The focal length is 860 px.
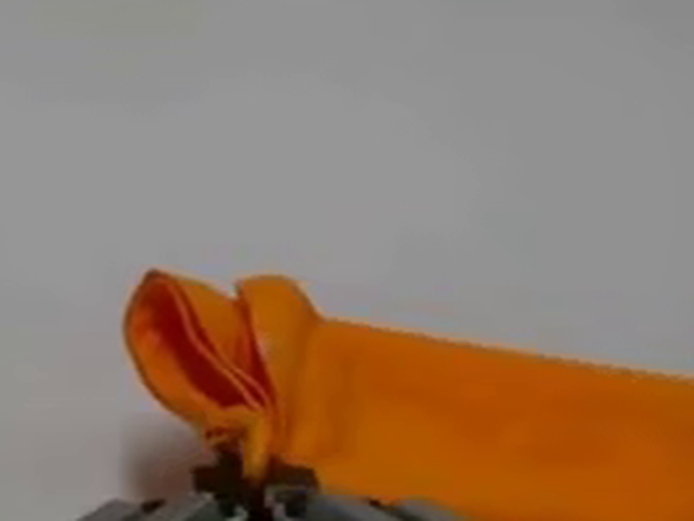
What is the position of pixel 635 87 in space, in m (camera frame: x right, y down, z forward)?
(0.179, -0.110, 0.582)

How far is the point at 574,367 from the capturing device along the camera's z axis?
33.6cm

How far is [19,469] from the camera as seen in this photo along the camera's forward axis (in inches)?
10.62

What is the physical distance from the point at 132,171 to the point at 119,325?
100 mm

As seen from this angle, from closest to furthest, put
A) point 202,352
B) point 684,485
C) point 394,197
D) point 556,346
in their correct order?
point 202,352 → point 684,485 → point 556,346 → point 394,197

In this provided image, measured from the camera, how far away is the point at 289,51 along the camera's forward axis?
1.698 feet

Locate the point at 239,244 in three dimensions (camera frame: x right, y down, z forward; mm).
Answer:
(-48, -7, 379)

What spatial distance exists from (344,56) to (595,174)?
15.9 cm

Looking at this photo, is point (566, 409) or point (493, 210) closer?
point (566, 409)

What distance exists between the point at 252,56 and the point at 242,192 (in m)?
0.129

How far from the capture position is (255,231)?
1.271ft

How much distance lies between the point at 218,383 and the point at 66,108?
0.220 m

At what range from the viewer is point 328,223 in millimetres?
403

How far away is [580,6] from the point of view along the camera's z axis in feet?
2.182

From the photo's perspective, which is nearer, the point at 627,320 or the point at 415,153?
the point at 627,320

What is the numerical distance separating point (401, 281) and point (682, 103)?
0.946 ft

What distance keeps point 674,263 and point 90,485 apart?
0.307 m

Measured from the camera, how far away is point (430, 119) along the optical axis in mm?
496

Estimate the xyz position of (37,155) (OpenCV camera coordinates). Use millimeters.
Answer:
(-146, -50, 390)

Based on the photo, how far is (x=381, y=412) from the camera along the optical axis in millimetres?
298

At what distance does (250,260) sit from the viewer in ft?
1.219

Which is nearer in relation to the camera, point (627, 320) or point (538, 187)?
point (627, 320)

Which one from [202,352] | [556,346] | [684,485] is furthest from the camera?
[556,346]
